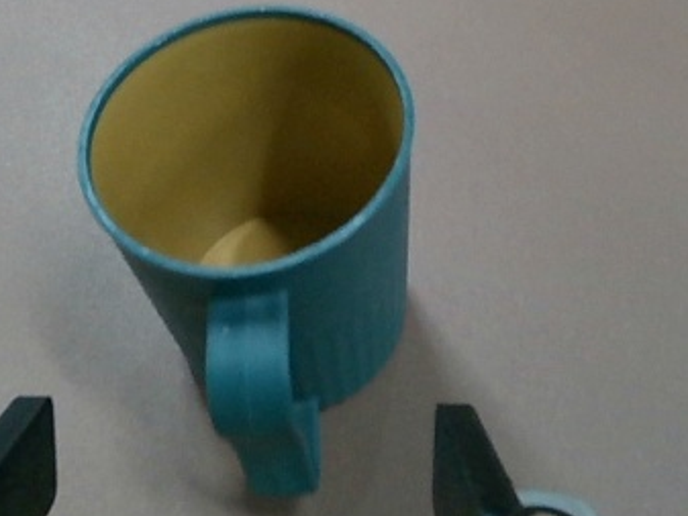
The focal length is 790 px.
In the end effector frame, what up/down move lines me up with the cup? You need 30mm up.
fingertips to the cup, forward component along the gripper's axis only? Around 119mm forward.
